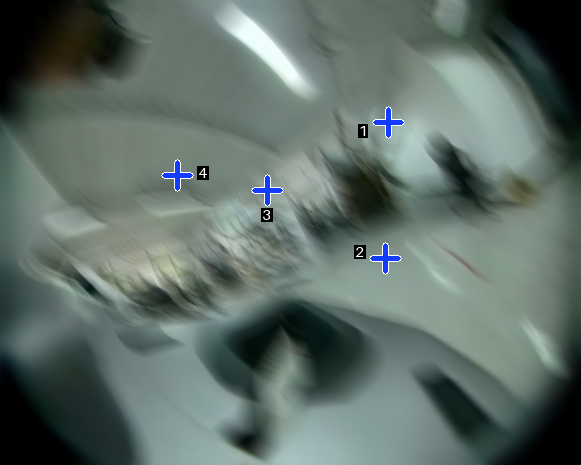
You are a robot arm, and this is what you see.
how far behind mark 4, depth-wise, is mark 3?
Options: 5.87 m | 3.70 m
3.70 m

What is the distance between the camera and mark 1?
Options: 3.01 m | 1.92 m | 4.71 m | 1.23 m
3.01 m

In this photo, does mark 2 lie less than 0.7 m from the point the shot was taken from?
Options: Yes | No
No

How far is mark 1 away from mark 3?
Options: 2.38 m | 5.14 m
5.14 m

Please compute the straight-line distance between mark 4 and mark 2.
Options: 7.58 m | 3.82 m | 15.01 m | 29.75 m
3.82 m

